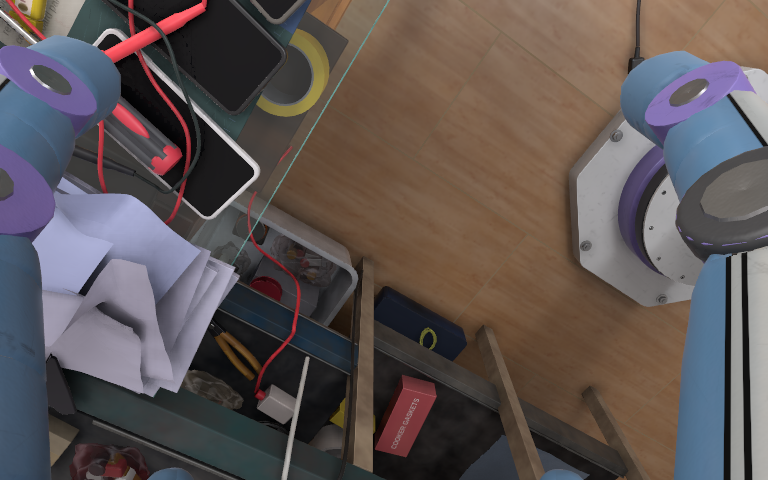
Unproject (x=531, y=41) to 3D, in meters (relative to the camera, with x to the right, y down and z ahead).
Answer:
(0.286, -0.385, 0.968)

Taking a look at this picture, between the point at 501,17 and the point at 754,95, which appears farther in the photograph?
the point at 501,17

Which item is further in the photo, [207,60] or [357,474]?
[357,474]

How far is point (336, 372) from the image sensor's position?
0.815 m

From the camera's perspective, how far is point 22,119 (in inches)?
3.54

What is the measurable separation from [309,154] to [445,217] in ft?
1.081

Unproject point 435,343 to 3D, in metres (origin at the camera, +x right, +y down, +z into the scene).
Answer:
(0.122, 0.246, 1.183)

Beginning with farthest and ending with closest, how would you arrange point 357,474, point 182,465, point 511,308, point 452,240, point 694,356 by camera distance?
point 511,308 > point 452,240 > point 357,474 > point 182,465 > point 694,356

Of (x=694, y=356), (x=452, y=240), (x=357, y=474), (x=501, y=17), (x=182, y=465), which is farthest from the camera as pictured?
(x=452, y=240)

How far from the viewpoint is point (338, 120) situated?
40.36 inches

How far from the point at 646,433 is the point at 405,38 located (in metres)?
1.246

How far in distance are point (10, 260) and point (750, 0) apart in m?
1.236

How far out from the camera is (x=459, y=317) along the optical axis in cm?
123.1

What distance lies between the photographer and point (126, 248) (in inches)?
16.12

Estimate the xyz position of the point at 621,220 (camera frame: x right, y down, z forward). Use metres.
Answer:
(0.505, -0.041, 1.060)

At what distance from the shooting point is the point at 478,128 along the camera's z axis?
3.401 feet

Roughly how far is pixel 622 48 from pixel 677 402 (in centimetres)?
96.1

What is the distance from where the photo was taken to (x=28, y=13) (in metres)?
0.357

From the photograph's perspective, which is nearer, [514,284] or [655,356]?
[514,284]

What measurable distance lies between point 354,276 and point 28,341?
975 millimetres

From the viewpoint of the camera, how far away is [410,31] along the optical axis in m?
0.957

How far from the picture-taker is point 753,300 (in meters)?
0.063

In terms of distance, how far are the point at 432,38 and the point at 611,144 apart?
418 millimetres
